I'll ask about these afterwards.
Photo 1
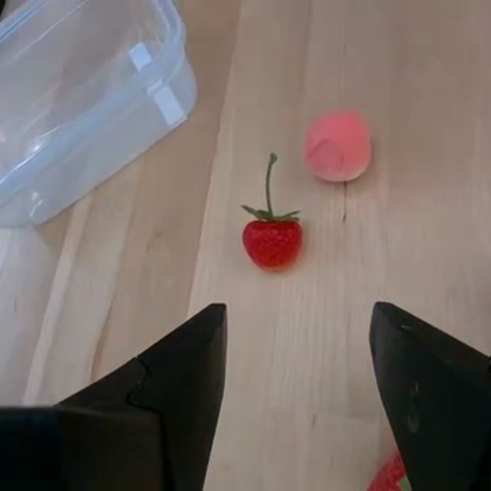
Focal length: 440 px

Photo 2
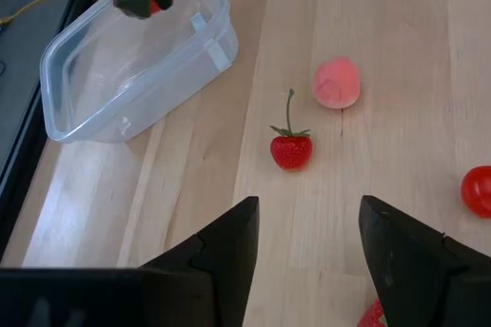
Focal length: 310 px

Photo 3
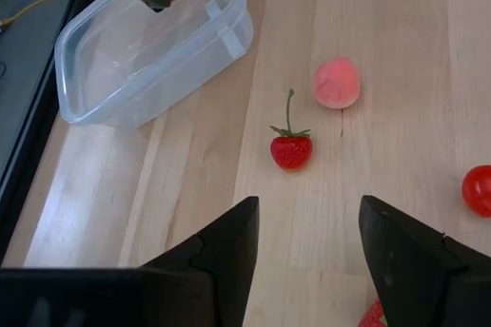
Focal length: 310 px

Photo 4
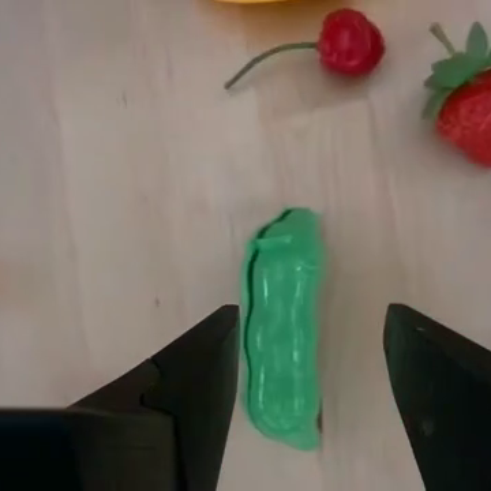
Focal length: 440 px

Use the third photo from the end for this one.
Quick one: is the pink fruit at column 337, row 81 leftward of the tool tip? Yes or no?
no
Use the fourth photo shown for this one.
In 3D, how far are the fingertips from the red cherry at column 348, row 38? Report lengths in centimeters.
11.8 centimeters
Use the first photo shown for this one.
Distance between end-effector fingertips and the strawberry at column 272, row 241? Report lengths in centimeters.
8.9 centimeters
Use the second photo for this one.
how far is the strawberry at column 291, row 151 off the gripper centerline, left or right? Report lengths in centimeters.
0.5 centimeters left
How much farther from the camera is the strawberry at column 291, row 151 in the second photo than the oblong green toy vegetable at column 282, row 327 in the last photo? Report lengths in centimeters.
3.9 centimeters
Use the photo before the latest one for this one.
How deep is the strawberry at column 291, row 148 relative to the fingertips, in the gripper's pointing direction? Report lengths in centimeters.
8.9 centimeters
